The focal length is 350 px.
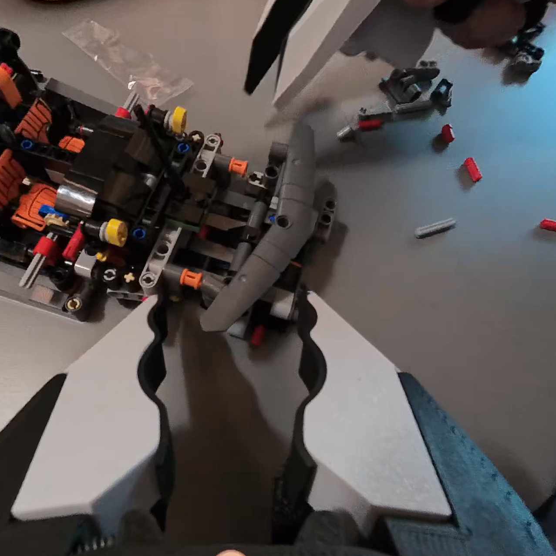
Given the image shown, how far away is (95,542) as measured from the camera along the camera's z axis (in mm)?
54

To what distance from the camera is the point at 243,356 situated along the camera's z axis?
16.0 centimetres

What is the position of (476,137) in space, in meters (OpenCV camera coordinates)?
(0.120, -0.083, 0.253)

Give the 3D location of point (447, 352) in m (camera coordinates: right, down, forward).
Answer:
(0.081, 0.038, 0.179)

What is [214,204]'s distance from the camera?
0.574ft

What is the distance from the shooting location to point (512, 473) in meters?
0.157

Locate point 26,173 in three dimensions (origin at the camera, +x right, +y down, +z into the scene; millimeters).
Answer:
(-119, -48, 161)

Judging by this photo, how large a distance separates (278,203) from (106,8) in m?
0.208

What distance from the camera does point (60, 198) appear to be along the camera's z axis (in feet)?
0.448

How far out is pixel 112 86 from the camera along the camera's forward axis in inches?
8.85

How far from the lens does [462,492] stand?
0.207 ft

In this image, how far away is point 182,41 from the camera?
25.3 centimetres

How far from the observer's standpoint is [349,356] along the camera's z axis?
0.098 m

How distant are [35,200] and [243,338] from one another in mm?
115
